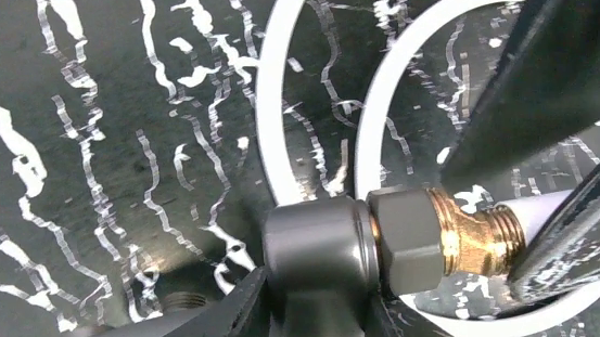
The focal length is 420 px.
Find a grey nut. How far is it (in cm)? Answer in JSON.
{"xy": [407, 242], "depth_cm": 10.4}
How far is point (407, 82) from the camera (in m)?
0.28
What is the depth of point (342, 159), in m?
0.28
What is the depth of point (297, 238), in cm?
10.6
